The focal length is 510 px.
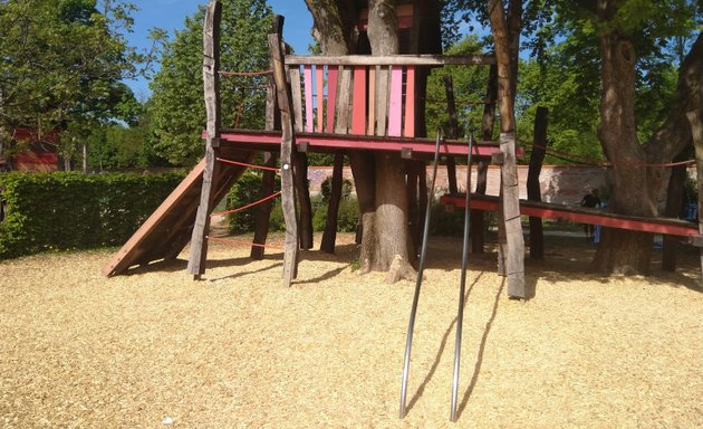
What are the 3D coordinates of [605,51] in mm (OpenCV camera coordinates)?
(4341, -2776, 8672)

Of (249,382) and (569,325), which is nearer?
(249,382)

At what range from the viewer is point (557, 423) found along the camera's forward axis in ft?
13.1

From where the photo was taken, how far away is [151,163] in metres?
44.8

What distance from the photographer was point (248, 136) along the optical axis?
792cm

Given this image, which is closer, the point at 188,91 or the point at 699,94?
the point at 699,94

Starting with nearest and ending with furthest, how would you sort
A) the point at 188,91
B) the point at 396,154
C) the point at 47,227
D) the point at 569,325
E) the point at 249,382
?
the point at 249,382
the point at 569,325
the point at 396,154
the point at 47,227
the point at 188,91

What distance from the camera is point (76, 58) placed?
593 inches

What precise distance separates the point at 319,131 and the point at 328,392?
4.39 meters

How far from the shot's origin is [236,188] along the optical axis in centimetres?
1750

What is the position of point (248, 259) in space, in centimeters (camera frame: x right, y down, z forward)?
(-199, 87, 977)

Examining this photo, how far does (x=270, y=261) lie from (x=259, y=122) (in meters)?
14.8

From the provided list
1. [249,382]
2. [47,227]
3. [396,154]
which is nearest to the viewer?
[249,382]

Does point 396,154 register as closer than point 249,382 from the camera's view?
No

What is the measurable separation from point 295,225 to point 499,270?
3318 millimetres

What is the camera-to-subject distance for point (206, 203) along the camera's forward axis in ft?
26.0

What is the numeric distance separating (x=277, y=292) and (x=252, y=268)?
1754mm

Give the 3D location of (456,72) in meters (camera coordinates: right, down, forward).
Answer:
(8.10, -10.92, 38.94)

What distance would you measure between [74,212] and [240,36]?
13.8 metres

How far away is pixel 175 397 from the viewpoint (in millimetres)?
4359

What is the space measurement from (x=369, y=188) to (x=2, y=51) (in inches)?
452

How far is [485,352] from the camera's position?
523 centimetres

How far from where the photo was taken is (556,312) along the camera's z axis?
6512mm
